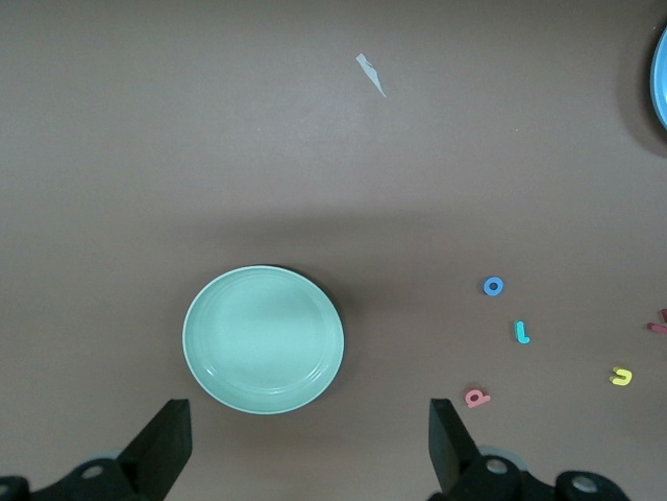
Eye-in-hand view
Prompt: How much does the wrist need to advance for the fingertips to be even with the blue plate at <263, 329>? Give it in cm.
Response: 34.5

Prompt: My fingers vs the blue plate at <263, 329>: how far apart, left to right? Give it in cm.
Response: left by 8.4

